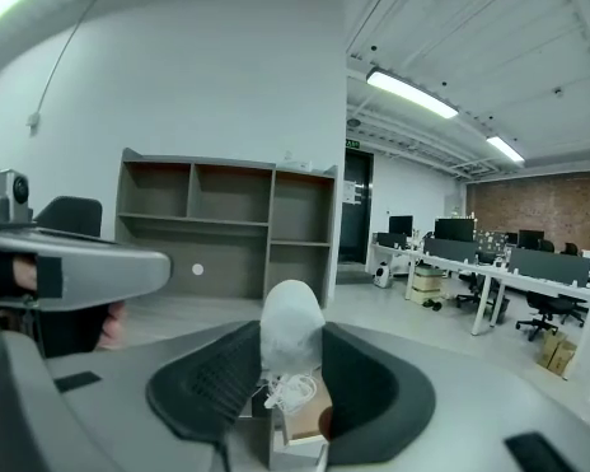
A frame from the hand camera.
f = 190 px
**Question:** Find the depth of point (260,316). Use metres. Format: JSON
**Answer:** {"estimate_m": 0.686}

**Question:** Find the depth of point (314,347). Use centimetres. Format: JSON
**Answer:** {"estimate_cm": 9.5}

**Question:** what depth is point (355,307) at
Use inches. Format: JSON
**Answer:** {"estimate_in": 97.2}

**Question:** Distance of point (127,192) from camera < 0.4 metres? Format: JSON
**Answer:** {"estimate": false}

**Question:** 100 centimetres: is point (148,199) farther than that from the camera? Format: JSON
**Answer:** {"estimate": false}

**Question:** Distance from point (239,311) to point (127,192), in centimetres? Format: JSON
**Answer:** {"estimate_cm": 68.2}

